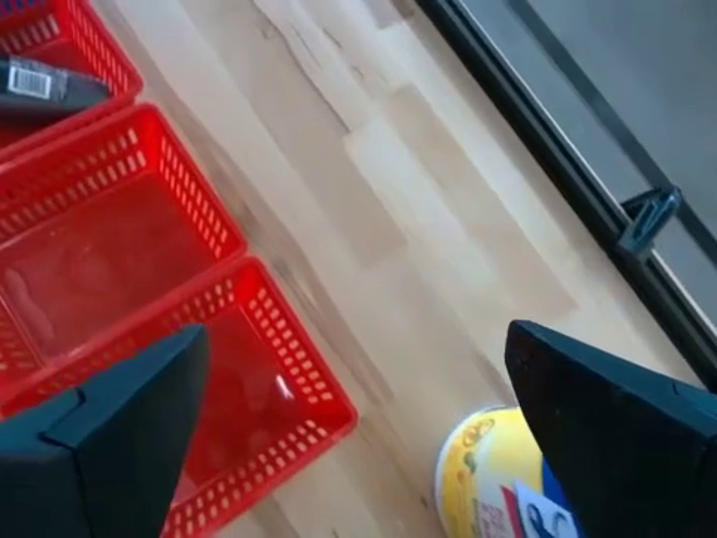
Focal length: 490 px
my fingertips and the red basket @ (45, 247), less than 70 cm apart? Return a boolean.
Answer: True
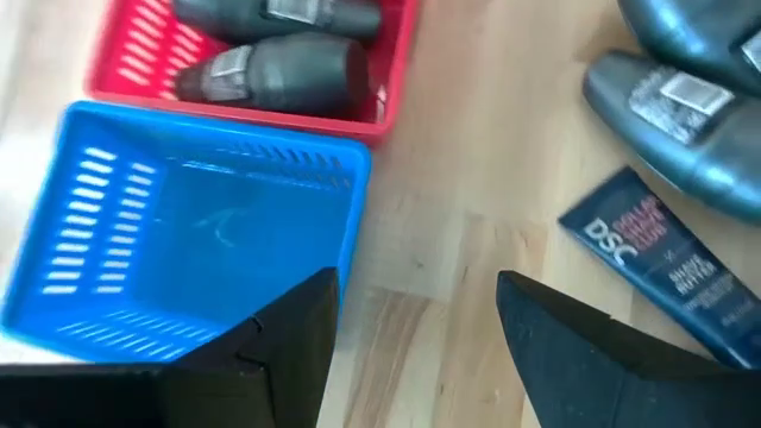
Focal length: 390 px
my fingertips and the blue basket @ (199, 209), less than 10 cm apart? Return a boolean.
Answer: False
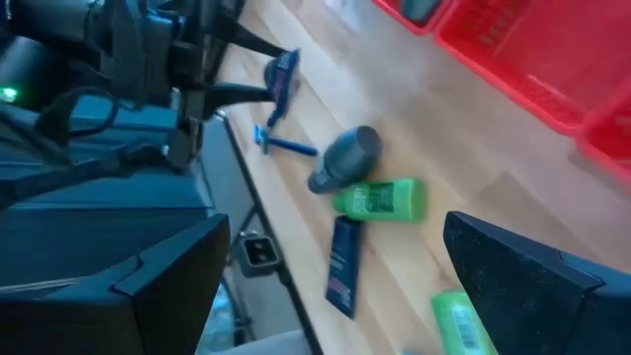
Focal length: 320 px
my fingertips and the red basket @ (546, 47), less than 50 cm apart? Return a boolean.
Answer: True
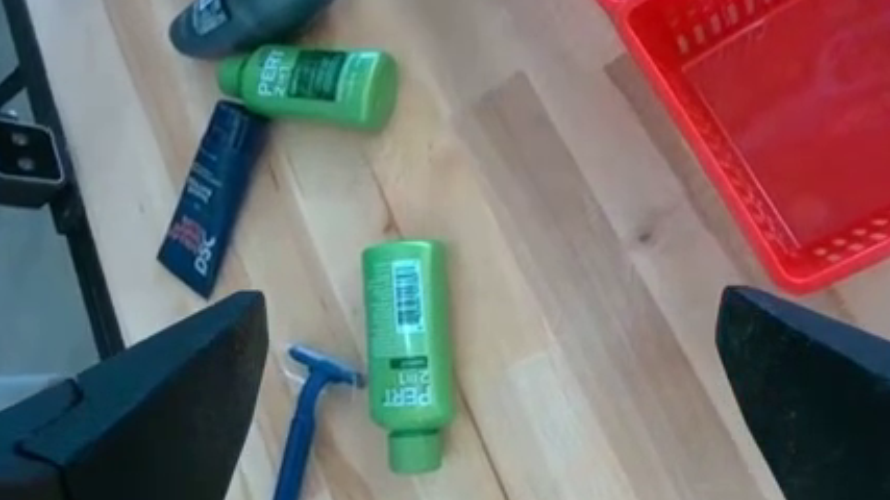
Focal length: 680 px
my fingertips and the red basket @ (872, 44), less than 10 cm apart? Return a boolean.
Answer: False
